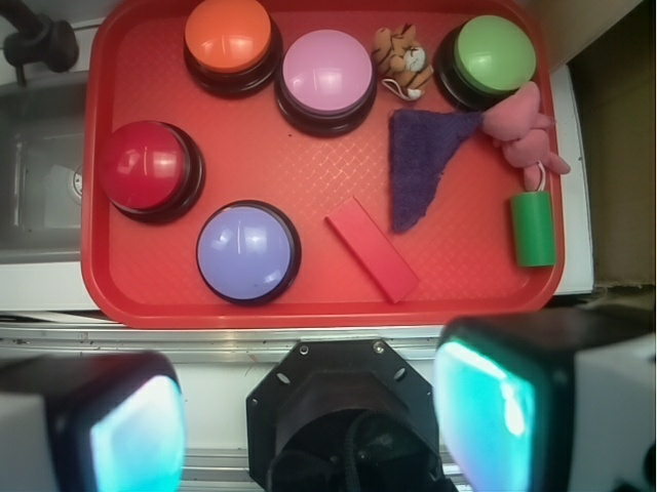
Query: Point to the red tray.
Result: (114,278)
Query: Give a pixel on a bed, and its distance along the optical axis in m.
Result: no bed visible
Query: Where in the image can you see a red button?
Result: (147,167)
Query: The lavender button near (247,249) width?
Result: 0.079 meters
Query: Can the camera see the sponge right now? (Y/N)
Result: N
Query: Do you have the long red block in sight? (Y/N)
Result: Y
